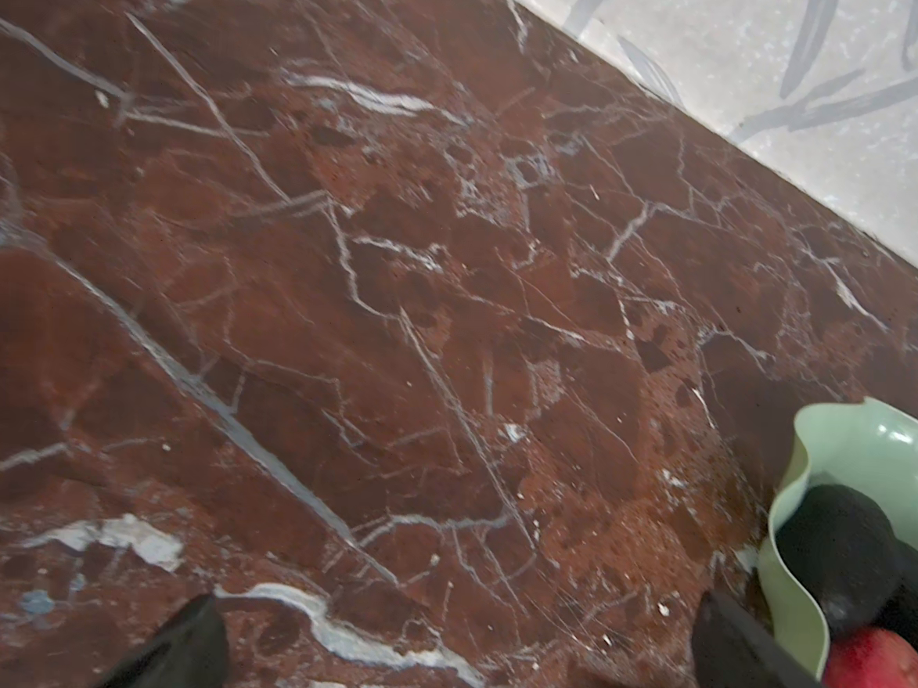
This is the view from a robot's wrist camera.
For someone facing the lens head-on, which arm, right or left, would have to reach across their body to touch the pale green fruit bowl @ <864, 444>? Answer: right
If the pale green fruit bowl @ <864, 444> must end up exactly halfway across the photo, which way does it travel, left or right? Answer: left
